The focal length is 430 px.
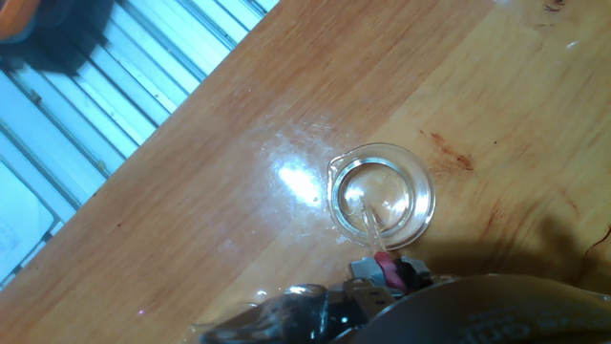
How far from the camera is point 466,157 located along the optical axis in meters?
0.42

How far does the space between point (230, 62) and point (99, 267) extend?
9.59 inches

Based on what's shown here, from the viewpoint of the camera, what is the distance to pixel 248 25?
1.464 ft

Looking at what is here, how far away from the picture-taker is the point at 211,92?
44.1 centimetres

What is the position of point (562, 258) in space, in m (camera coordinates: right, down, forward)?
(0.233, 0.077, 0.403)

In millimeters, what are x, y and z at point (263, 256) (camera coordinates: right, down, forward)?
(-47, 80, 423)

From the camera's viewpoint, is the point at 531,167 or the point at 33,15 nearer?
the point at 33,15

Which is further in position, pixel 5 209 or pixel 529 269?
pixel 5 209

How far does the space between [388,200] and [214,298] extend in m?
0.19

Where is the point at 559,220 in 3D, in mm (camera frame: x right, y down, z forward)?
(232, 42, 406)

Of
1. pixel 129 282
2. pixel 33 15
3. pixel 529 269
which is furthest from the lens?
pixel 129 282

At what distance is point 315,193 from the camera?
42.5 centimetres

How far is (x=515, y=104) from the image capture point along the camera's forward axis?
0.42 meters

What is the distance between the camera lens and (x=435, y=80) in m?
0.43

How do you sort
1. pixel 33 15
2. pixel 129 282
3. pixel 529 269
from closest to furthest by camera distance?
pixel 33 15, pixel 529 269, pixel 129 282

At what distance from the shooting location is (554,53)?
420 millimetres

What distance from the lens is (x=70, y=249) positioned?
1.435 feet

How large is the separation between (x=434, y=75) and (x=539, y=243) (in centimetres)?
18.7

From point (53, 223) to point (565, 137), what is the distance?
0.51m

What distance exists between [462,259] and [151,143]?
0.33 metres

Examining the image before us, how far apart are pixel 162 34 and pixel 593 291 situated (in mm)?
489

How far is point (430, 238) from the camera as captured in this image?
16.26 inches

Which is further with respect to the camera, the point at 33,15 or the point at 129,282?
the point at 129,282
